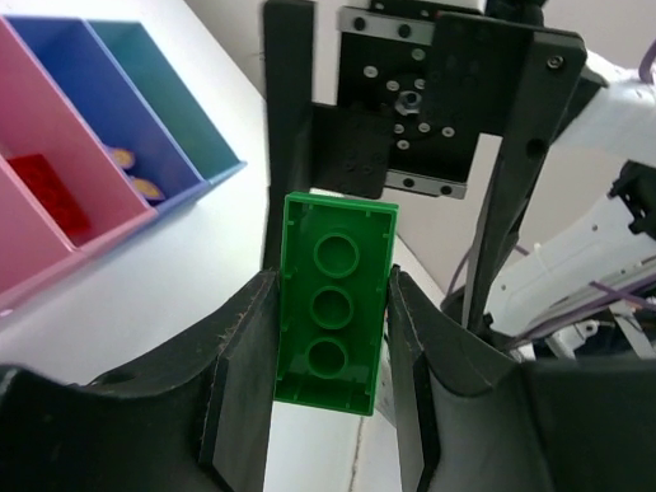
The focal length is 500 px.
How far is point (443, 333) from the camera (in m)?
0.10
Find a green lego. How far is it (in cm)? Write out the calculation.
Pixel: (338, 239)
Opposite edges: (317, 406), (343, 198)
Apparent size = √((343 − 317)² + (406 − 198)²) = 210 px
Actual size ≈ 6.4 cm
Depth = focal length × actual size ÷ apparent size = 500 × 6.4 ÷ 210 = 15.2 cm
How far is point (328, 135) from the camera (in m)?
0.25
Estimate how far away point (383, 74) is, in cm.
23.5
